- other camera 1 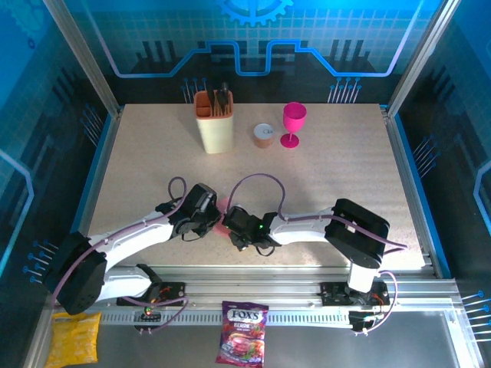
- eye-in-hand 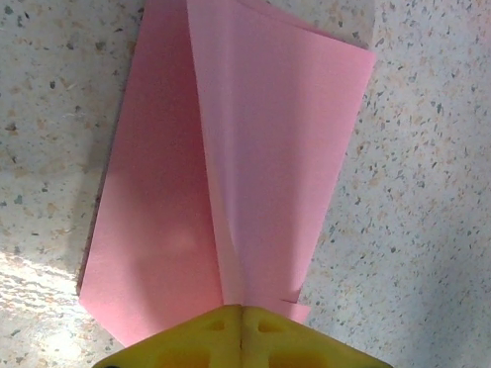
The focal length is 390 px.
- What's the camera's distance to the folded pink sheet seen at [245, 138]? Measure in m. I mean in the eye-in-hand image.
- 0.133 m
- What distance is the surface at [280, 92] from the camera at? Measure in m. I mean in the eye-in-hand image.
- 0.134 m
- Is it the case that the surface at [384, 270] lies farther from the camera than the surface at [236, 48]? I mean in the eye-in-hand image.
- Yes
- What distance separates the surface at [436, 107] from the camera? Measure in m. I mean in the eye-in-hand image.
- 0.185 m
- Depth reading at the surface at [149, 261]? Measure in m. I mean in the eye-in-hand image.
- 0.129 m
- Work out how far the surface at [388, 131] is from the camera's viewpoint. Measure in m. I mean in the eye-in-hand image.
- 0.172 m
